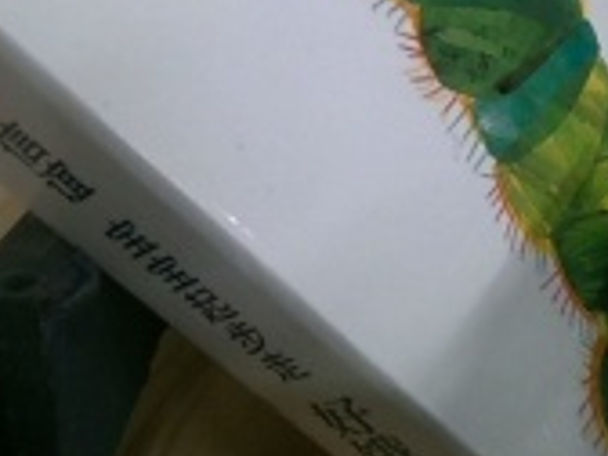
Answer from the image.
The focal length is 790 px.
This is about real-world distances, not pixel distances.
Query: Length of the straight line joining point column 9, row 418 and point column 389, row 370? No need to be exact.
Result: 3 centimeters
Query: What is the Euclidean distance between point column 70, row 349 and point column 114, row 1? No need to be exact.
Result: 3 centimeters
Query: Which of point column 454, row 106 and point column 114, row 1 is the camera farther from?
Result: Point column 454, row 106
